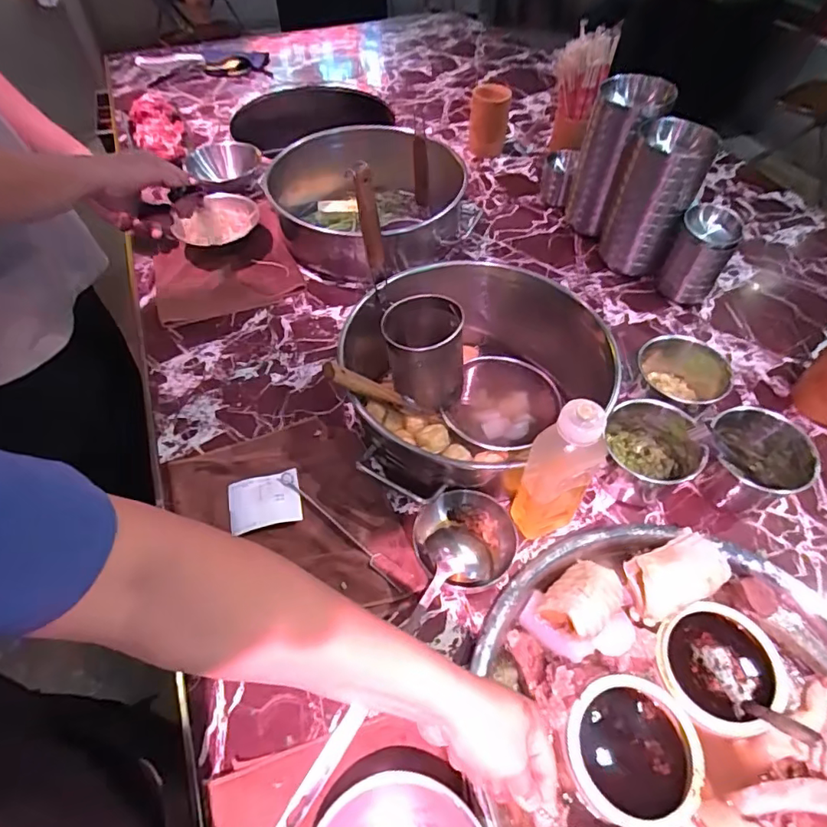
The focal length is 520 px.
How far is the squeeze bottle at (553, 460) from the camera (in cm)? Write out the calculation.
Opposite edges: (598, 404), (523, 537)
True span ≈ 16.2 cm
Apparent span = √((598 − 523)² + (537 − 404)²) = 153 px
Depth = focal length × true span / apparent span = 520 × 16.2 / 153 = 55.1 cm
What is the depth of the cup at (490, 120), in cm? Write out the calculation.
Opposite edges: (493, 83), (483, 158)
True span ≈ 16.5 cm
Apparent span = √((493 − 483)² + (158 − 83)²) = 76 px
Depth = focal length × true span / apparent span = 520 × 16.5 / 76 = 112.9 cm
